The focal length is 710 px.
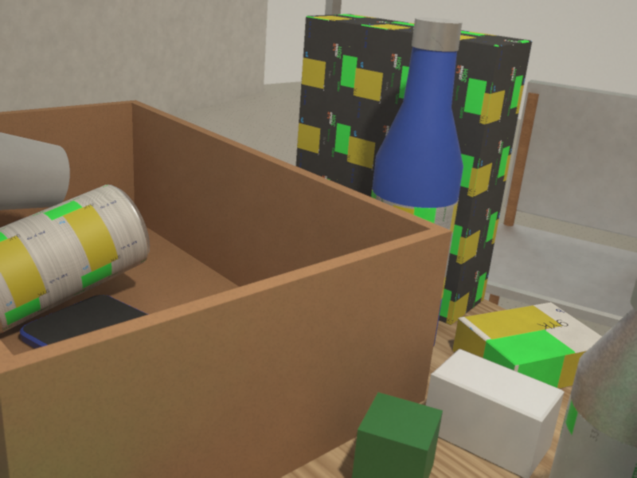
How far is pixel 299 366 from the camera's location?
1.200ft

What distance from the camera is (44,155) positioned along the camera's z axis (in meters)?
0.503

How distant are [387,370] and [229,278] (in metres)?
0.214

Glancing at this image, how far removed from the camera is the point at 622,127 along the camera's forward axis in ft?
5.676

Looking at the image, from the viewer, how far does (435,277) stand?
42.4 centimetres

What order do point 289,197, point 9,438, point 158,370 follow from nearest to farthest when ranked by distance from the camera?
point 9,438, point 158,370, point 289,197

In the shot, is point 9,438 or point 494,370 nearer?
point 9,438

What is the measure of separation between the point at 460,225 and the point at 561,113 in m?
1.387

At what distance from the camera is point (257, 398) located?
35.2cm

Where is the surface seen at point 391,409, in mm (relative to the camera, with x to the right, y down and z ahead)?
(40, 94, 389)

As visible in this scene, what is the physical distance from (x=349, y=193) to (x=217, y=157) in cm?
15.1

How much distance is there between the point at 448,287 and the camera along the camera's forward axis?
55.2 centimetres

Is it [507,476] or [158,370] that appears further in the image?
[507,476]

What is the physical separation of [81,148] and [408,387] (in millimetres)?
379

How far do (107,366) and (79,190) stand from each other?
407 millimetres

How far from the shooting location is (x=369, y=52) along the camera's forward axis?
53.9 centimetres

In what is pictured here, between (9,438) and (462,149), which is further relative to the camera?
(462,149)

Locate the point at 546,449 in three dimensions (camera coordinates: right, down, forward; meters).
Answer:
(0.135, 0.125, 0.420)

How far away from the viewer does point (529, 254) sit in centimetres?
175.3

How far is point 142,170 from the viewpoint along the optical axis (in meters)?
0.674

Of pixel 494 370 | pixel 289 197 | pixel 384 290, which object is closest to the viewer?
pixel 384 290

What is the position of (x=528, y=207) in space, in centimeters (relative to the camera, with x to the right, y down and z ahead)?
(56.3, -8.4, 190.0)

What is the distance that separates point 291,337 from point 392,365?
0.095m
